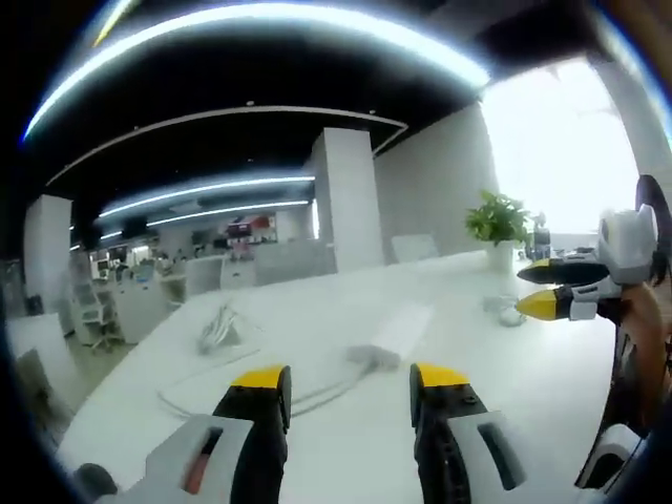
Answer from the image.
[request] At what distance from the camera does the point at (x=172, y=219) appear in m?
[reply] ~3.645 meters
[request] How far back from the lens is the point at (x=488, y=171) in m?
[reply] ~2.054 meters
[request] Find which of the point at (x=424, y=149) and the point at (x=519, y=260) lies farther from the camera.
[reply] The point at (x=424, y=149)
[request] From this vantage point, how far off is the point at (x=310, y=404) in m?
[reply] ~0.189 meters
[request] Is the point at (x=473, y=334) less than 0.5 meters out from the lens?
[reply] Yes
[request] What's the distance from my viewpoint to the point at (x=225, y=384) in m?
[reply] ~0.211 meters
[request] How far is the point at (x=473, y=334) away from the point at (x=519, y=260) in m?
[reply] ~0.686 meters
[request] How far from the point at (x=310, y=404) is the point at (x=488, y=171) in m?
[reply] ~2.810 meters
